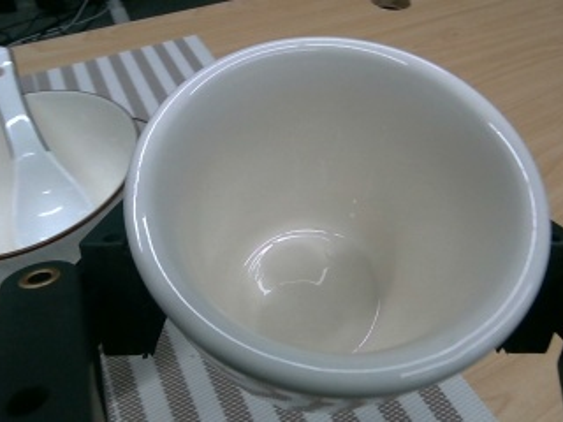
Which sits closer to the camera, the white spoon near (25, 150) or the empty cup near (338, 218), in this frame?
the empty cup
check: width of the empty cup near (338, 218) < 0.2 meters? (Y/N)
Y
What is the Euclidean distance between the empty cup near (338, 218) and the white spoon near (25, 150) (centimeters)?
approx. 19.2 centimeters
